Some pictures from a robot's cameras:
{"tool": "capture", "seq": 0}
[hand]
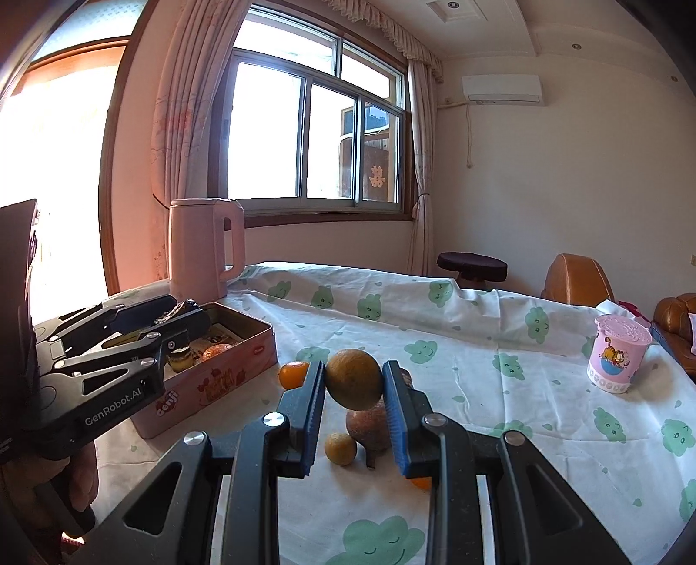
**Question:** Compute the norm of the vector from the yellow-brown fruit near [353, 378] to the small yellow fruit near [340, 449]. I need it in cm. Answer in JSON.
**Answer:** {"answer_cm": 10.4}

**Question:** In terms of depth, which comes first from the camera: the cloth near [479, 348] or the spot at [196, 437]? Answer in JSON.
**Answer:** {"answer": "spot at [196, 437]"}

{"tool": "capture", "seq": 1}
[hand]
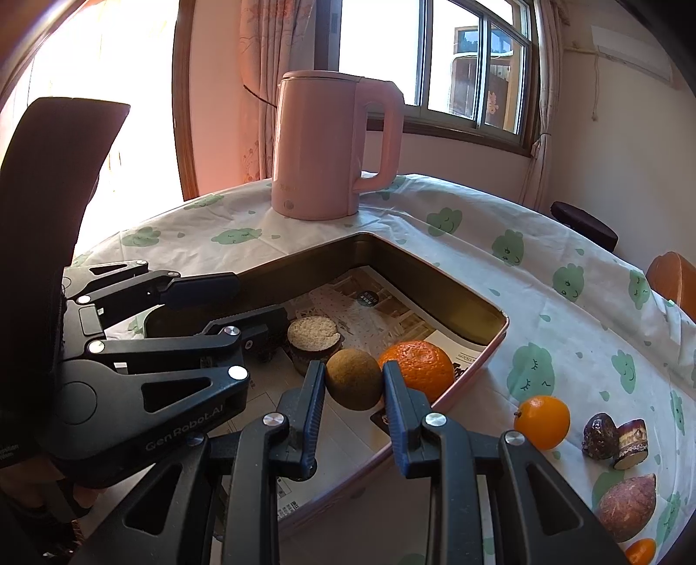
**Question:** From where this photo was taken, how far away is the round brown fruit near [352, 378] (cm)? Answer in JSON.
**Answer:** {"answer_cm": 10.9}

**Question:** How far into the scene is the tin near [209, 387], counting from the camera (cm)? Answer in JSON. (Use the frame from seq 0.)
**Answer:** {"answer_cm": 23.3}

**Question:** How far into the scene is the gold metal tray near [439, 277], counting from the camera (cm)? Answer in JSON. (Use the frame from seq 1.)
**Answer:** {"answer_cm": 19.3}

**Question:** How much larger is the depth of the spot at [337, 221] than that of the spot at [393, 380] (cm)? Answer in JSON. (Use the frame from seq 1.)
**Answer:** {"answer_cm": 26.5}

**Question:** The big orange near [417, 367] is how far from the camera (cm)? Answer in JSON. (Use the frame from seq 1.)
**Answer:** {"answer_cm": 13.5}

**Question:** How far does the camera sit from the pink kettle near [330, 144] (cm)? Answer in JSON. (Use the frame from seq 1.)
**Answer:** {"answer_cm": 30.8}

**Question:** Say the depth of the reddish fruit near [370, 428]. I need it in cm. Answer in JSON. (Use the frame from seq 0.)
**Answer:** {"answer_cm": 18.0}

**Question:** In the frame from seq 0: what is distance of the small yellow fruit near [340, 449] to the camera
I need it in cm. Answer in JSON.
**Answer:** {"answer_cm": 17.8}

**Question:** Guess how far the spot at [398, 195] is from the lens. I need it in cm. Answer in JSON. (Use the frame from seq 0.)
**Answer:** {"answer_cm": 227.0}

